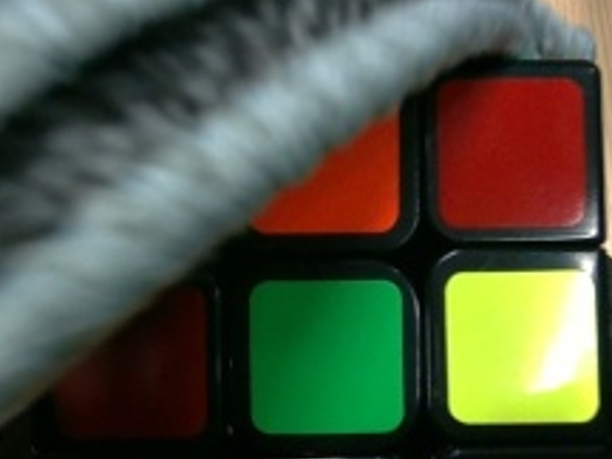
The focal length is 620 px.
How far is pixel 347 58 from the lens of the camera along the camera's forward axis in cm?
6.6

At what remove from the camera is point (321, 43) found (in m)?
0.065

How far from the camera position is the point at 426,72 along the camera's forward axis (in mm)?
72

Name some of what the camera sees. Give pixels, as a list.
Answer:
- colour-tiled puzzle cube (330, 355)

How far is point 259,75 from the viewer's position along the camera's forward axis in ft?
0.202

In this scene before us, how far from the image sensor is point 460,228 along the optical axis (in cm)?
7.1

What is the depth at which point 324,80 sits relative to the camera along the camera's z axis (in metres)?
0.065

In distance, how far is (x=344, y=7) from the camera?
66 mm
